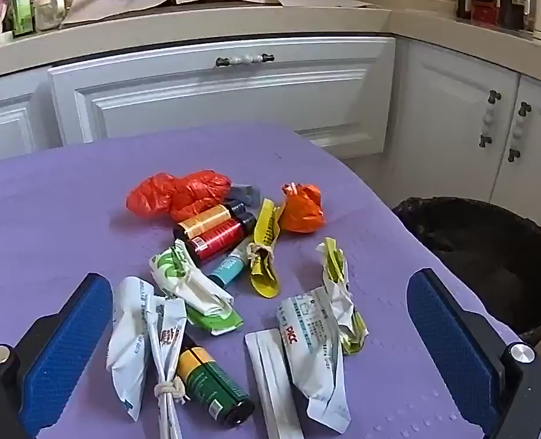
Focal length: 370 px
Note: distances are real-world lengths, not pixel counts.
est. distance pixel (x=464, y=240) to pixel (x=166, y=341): 485 mm.
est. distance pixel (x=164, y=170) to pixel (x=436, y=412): 386 mm.
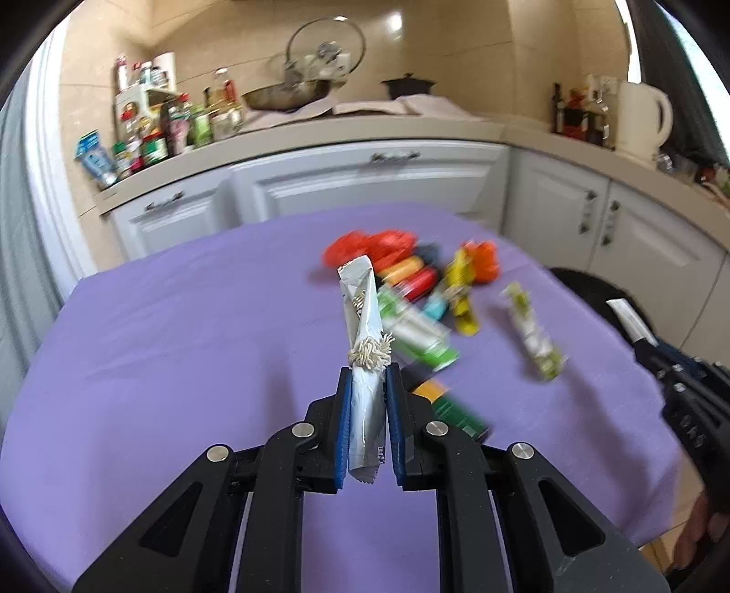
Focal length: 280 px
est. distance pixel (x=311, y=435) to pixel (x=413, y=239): 263 mm.
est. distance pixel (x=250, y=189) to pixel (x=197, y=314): 422 mm.
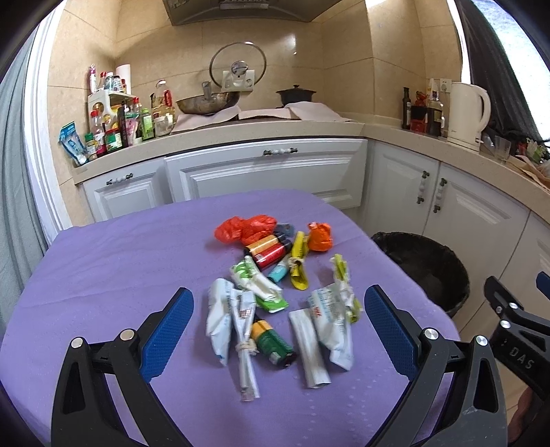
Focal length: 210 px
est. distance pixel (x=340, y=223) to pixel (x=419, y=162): 464 mm.
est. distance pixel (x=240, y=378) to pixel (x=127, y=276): 253 mm.
